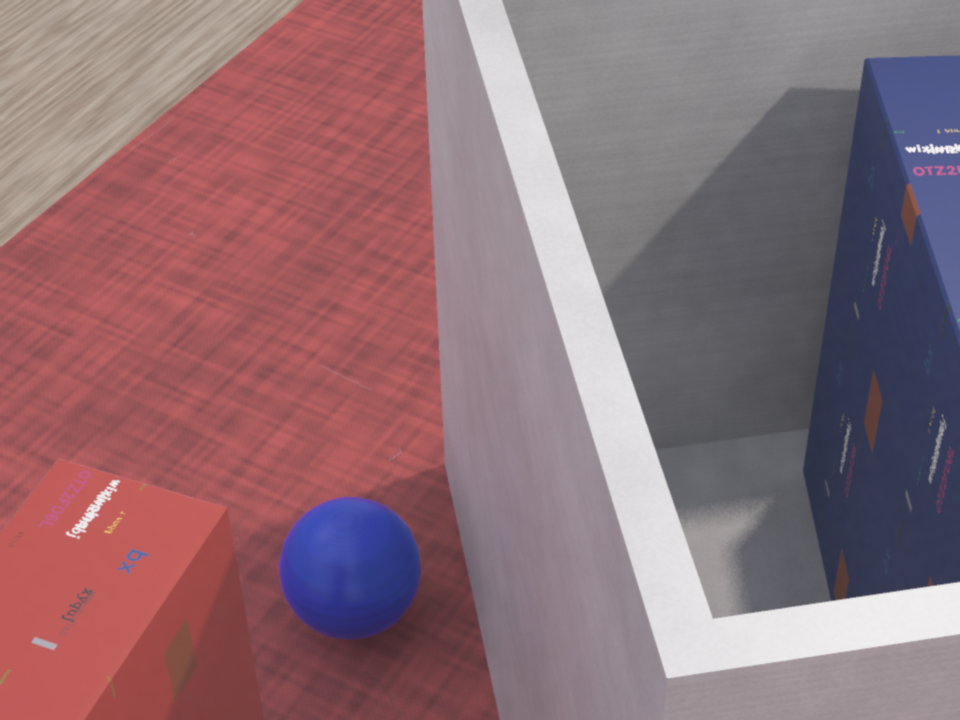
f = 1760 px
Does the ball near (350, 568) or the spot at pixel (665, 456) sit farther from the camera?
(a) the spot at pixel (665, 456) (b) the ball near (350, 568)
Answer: a
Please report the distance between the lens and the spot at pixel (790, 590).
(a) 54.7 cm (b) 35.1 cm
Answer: a
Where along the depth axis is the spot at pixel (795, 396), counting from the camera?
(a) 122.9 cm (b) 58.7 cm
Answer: b
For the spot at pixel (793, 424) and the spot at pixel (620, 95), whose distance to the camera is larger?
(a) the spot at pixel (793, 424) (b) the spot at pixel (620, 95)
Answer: a
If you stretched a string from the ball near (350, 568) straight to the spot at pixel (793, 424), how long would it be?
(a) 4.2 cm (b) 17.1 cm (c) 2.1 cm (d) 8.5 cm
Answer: b
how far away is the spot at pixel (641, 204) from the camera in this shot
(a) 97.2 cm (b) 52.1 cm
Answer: b
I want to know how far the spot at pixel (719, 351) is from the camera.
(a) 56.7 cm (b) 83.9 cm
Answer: a
